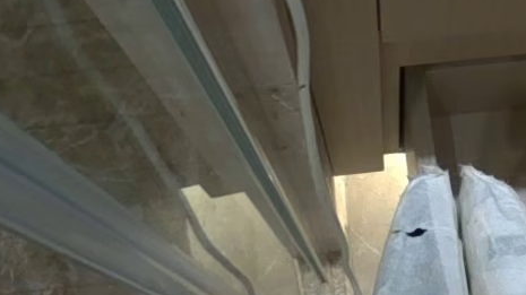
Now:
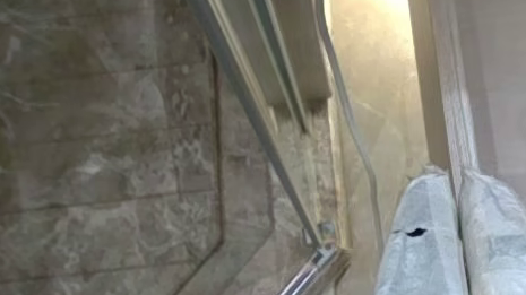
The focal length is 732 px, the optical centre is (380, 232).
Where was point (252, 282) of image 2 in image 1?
out of view
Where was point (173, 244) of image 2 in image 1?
out of view
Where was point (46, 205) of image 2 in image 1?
out of view
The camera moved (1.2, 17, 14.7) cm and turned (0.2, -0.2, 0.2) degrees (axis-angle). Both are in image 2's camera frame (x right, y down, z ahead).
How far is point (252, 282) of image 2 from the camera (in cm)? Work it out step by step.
Same point in image 1: out of view, so can't triangulate
Depth by eye ≈ 75.0 cm
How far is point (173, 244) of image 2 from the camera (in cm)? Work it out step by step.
Same point in image 1: out of view, so can't triangulate
Depth by eye ≈ 76.9 cm
